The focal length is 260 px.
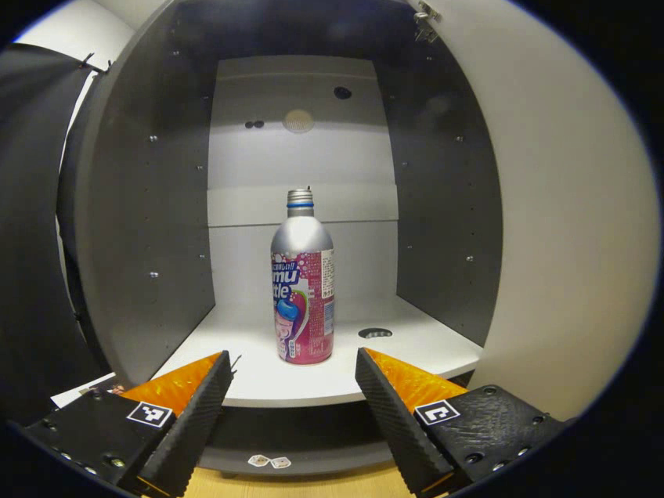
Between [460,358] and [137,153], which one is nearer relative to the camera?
[137,153]

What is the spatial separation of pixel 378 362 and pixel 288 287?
0.119 m

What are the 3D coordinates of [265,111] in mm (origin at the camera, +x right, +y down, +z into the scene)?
(-119, -303, 405)

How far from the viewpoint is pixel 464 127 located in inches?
9.28

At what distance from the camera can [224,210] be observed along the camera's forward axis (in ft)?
1.312

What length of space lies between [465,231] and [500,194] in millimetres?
78

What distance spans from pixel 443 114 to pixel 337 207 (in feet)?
0.832

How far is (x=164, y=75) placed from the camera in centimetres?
17.5

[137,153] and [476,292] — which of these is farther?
[476,292]

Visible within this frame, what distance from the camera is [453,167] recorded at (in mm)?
279

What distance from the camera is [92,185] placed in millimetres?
114

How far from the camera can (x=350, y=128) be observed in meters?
0.435

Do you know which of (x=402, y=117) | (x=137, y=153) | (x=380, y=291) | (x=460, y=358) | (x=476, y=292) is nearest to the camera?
(x=137, y=153)

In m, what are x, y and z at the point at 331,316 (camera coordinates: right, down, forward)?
(0.001, 0.077, 0.243)

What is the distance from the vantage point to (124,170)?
5.99 inches

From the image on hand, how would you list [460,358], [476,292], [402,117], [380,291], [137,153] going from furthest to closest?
1. [380,291]
2. [402,117]
3. [476,292]
4. [460,358]
5. [137,153]

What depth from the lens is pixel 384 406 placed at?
9.4 centimetres

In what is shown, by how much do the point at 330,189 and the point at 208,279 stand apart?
279 mm

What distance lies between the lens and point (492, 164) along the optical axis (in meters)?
0.209

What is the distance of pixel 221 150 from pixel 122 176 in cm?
27.8

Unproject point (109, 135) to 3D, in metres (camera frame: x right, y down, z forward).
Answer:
(-0.176, -0.106, 0.120)

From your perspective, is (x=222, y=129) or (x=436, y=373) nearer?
(x=436, y=373)

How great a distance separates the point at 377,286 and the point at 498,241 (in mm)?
279
